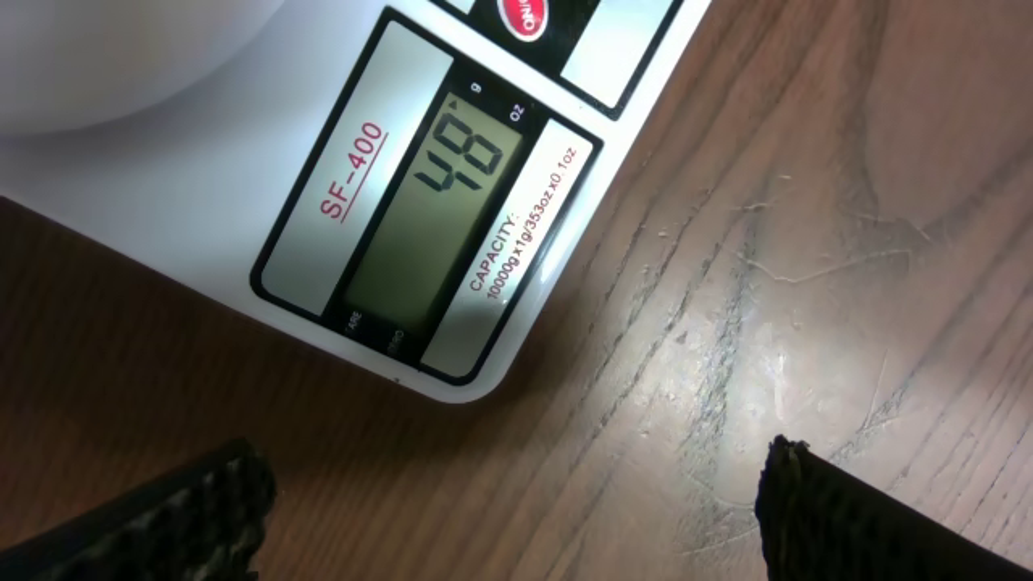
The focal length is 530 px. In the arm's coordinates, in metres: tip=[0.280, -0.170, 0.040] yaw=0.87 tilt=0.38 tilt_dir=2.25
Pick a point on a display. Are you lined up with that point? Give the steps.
Display: at (468, 146)
Going straight down, the gripper lands at: (502, 395)
Offset right in the picture ≈ -0.009 m
Offset up in the picture ≈ 0.065 m
Picture right, in the arm's axes = (cos(yaw), sin(yaw)) = (cos(0.87), sin(0.87)) = (0.645, 0.764)
Picture up, in the arm's axes = (-sin(yaw), cos(yaw)) = (-0.764, 0.645)
Move = offset right · picture right + offset up · picture up = -0.009 · (0.645, 0.764) + 0.065 · (-0.764, 0.645) = (-0.055, 0.035) m
New position = tip + move = (0.280, -0.170) + (-0.055, 0.035) = (0.225, -0.135) m
Length of the move = √((-0.055)² + 0.035²) = 0.065 m
Lined up (within 0.02 m)? 0.065 ≥ 0.02, so no
